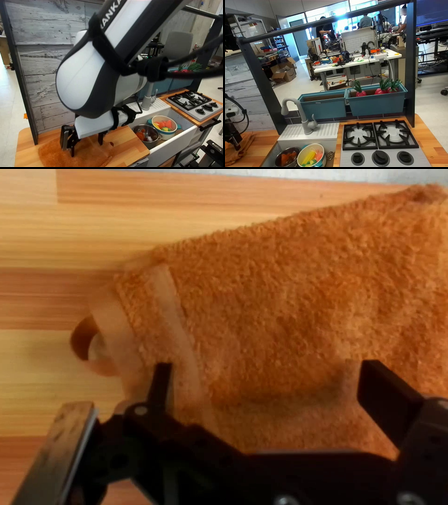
How far from the camera would you say the orange cloth at (296, 300) is?

Somewhere near 6.7 inches.

How far from the camera would you say the spot at pixel (106, 395) is?

Somewhere near 7.3 inches.

How far from the camera would you say the spot at pixel (102, 349) is?

Somewhere near 7.0 inches.

How far from the camera would you say the spot at pixel (313, 244) is?

Somewhere near 6.7 inches.

How far from the camera would you say the spot at pixel (234, 301) is?

Somewhere near 6.6 inches.

